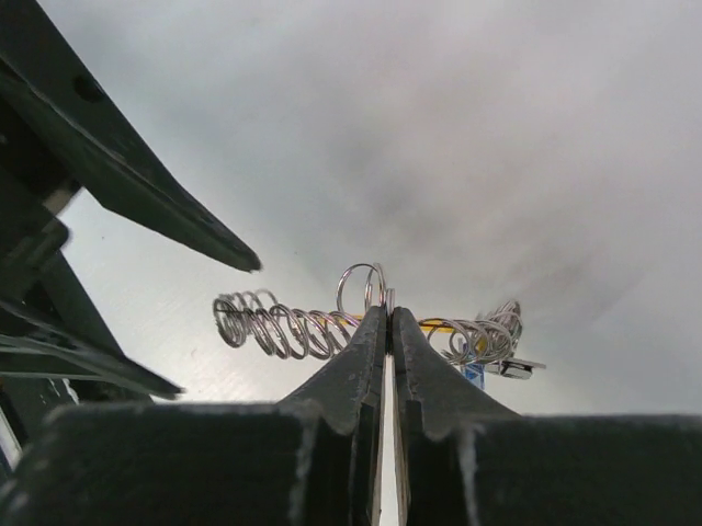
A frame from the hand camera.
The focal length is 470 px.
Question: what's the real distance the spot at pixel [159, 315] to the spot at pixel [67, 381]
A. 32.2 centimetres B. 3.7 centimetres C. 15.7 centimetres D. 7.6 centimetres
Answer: D.

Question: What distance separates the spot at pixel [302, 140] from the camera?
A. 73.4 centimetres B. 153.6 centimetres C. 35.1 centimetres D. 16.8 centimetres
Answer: C.

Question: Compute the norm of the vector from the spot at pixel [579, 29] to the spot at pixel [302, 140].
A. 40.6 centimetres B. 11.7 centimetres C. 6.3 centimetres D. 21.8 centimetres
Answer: D.

